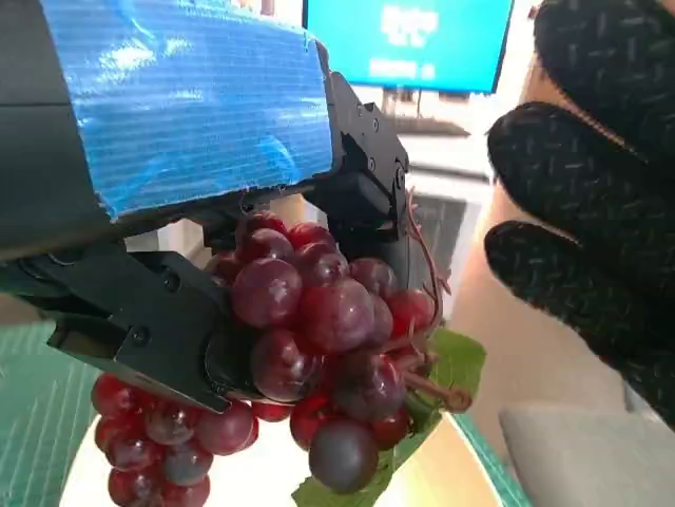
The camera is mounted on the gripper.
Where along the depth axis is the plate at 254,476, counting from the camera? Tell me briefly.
I'd say 29 centimetres.
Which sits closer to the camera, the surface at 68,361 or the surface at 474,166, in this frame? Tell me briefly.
The closer one is the surface at 68,361.
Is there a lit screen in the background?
Yes, near the top.
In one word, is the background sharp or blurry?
Blurry
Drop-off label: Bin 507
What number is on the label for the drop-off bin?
The drop-off bin is labelled 507.
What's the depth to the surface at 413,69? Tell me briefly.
Around 123 centimetres.
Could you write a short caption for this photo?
A robotic gripper with blue tape on it holds a bunch of red grapes.
